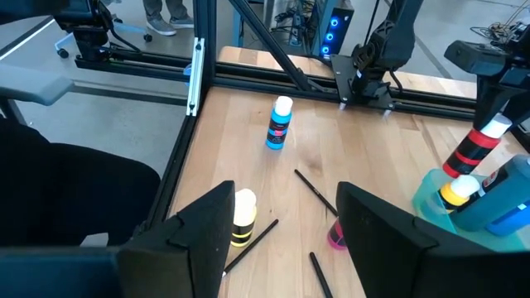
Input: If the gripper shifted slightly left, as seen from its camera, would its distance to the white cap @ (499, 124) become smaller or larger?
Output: larger
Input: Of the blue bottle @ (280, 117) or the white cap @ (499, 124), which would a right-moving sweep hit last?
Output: the white cap
